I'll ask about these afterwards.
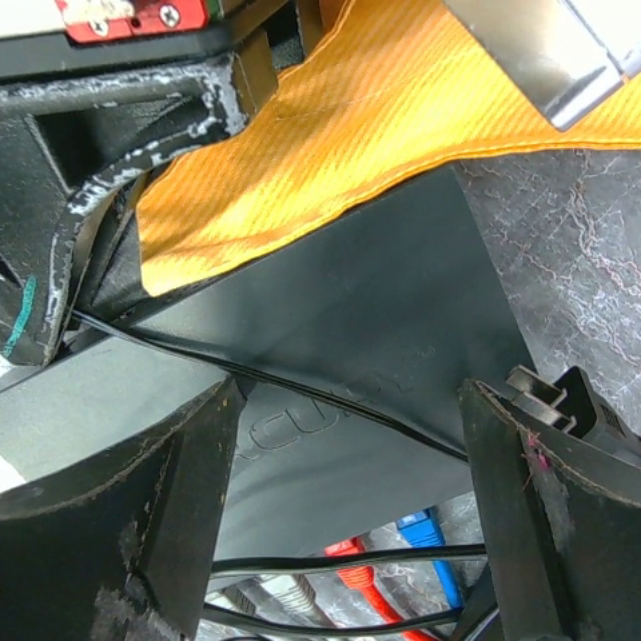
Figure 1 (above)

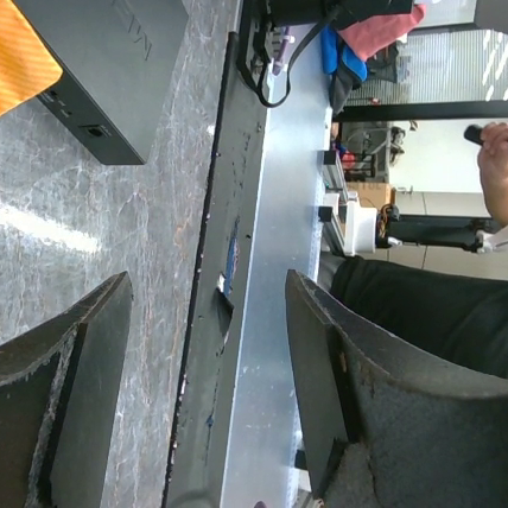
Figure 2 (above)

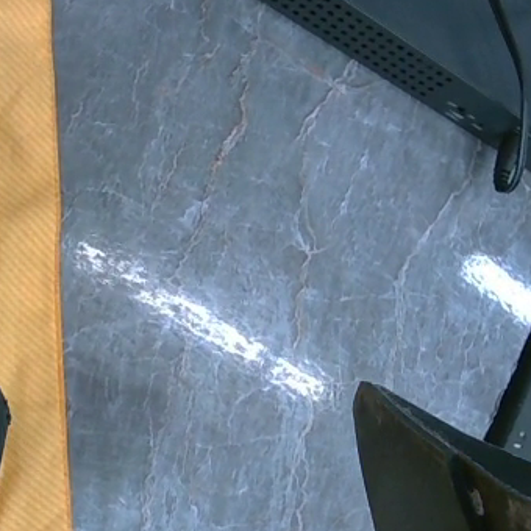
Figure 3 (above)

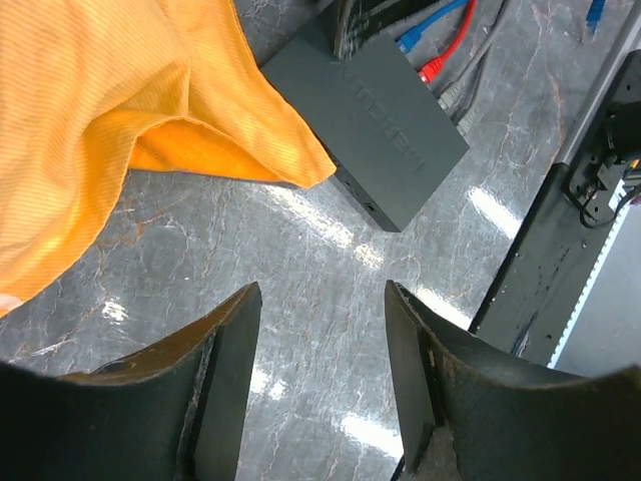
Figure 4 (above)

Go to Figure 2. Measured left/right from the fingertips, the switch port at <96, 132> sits 5.0 cm to the left.
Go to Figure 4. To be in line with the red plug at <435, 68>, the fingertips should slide 9.4 cm to the right.
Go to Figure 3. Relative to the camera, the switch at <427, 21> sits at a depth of 23.6 cm.
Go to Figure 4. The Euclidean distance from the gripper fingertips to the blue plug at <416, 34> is 26.2 cm.
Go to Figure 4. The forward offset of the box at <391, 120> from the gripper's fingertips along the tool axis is 18.3 cm.
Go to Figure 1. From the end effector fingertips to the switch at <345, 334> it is 1.7 cm.
